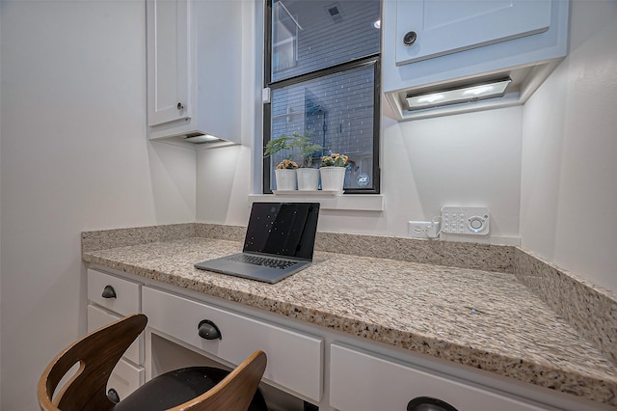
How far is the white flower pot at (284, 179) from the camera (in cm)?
139.2
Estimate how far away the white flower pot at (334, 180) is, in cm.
126.9
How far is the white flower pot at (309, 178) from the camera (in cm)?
135.0
